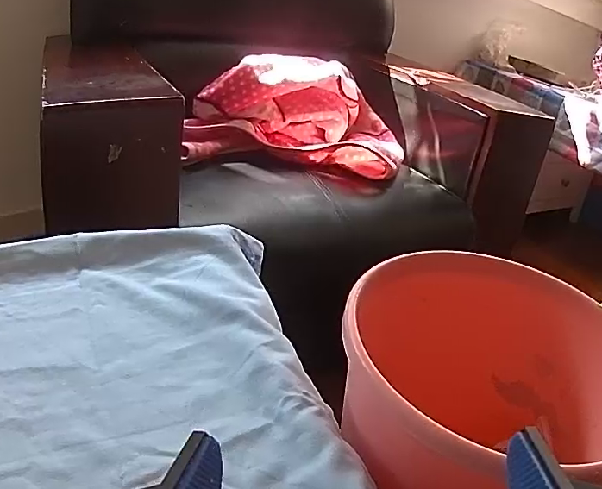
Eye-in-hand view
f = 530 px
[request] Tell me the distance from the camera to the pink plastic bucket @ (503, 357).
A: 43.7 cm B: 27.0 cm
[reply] A
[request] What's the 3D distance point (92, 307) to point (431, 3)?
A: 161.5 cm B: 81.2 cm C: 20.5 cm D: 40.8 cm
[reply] A
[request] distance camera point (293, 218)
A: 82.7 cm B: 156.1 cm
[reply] A
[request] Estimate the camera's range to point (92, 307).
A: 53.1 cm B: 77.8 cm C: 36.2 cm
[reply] C
